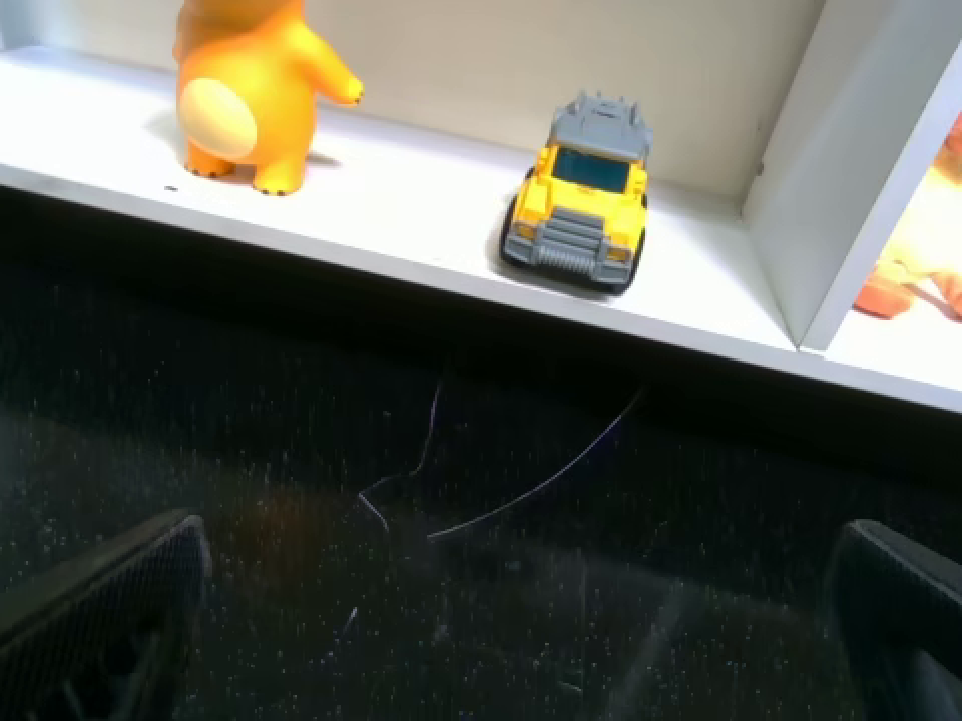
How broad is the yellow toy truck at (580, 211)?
Edge to edge, the yellow toy truck at (580, 211) spans 5.4 cm.
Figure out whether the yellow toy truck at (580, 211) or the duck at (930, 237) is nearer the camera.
Looking at the duck at (930, 237) and the yellow toy truck at (580, 211), what sits nearer the lens is the yellow toy truck.
